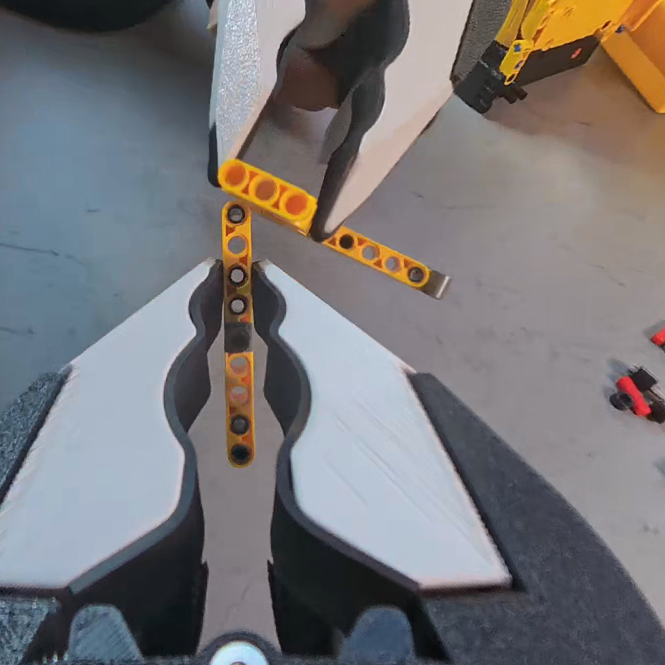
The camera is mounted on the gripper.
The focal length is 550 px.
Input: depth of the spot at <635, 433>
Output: Roughly 24.0 centimeters
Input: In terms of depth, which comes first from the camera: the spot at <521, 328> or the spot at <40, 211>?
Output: The spot at <40, 211>
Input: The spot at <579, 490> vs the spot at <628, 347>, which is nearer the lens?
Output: The spot at <579, 490>
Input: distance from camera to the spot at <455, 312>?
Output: Roughly 24.7 centimeters
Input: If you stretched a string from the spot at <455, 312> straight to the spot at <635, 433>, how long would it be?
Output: Roughly 8.2 centimeters
